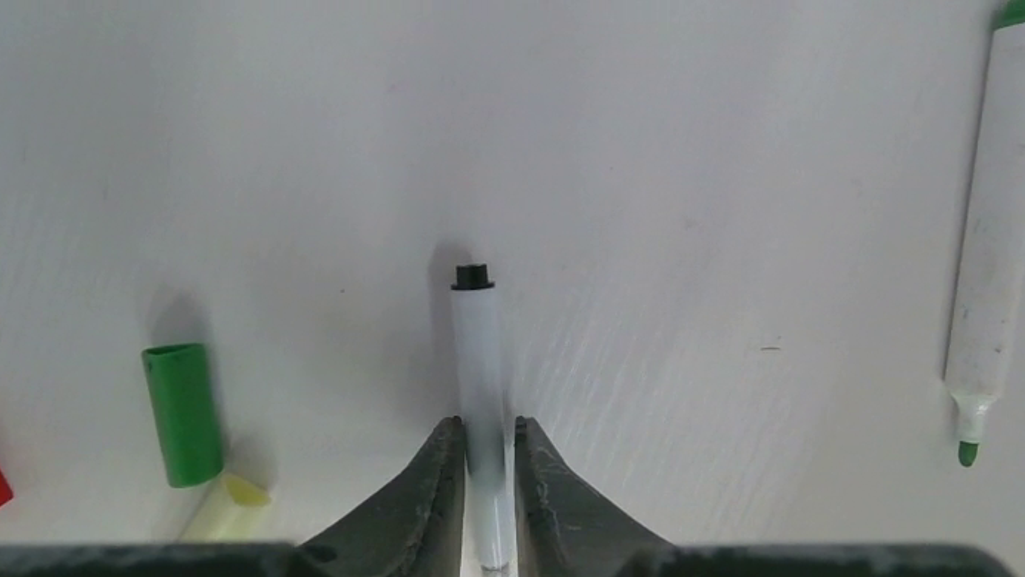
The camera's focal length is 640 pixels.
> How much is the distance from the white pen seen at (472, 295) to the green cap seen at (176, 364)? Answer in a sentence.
The real-world distance between the white pen seen at (472, 295) and the green cap seen at (176, 364) is approximately 6.4 centimetres.
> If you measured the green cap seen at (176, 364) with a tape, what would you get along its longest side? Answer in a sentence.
Taking its longest dimension, the green cap seen at (176, 364) measures about 3.1 centimetres.
